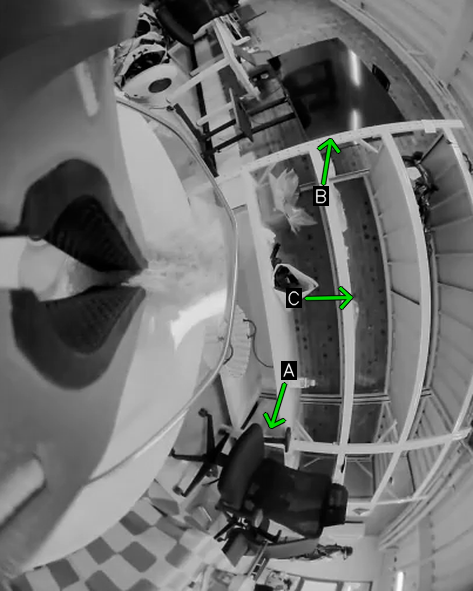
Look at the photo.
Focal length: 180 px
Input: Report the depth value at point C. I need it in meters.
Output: 0.82 m
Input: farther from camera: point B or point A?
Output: point A
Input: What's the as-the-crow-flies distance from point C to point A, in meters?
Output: 1.89 m
